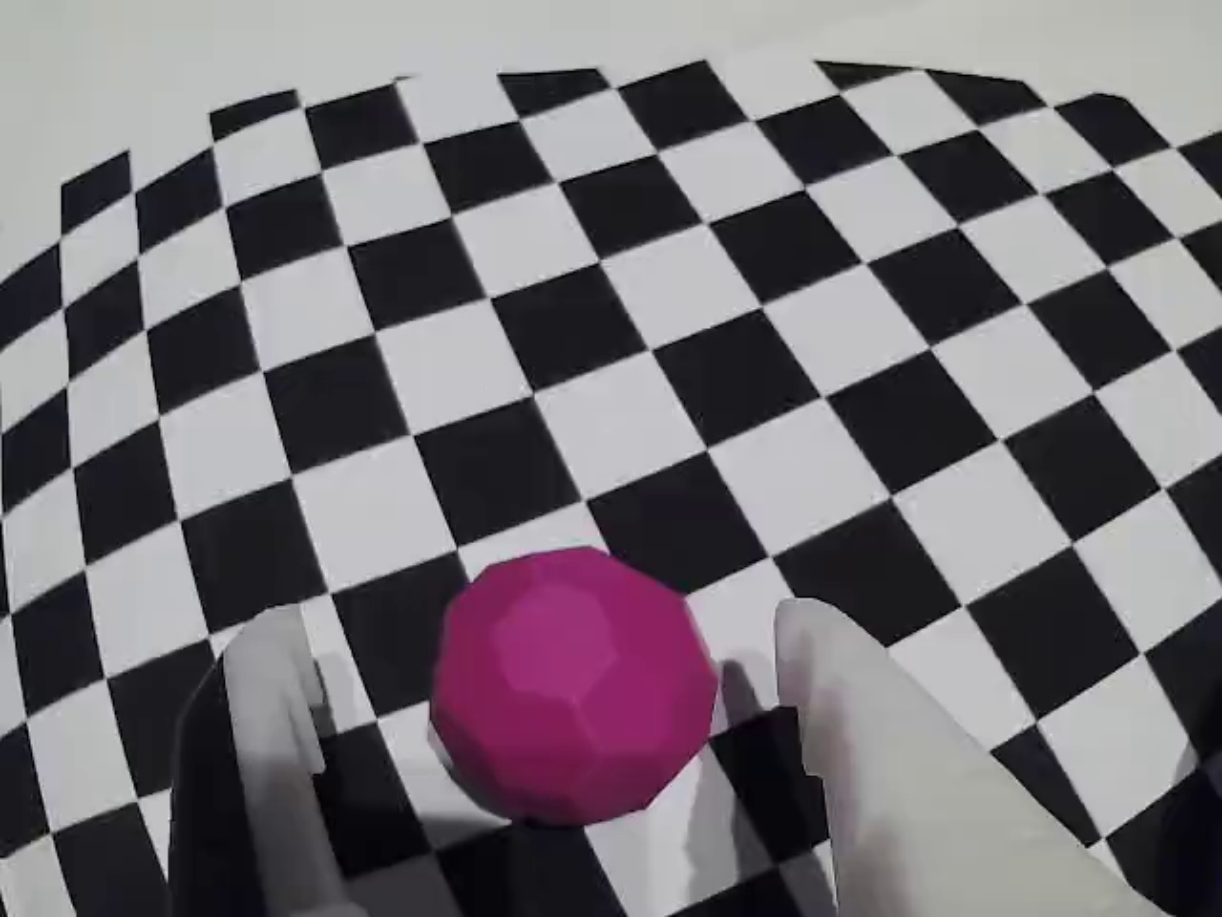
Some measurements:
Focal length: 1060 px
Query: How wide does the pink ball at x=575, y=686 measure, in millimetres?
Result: Roughly 33 mm.
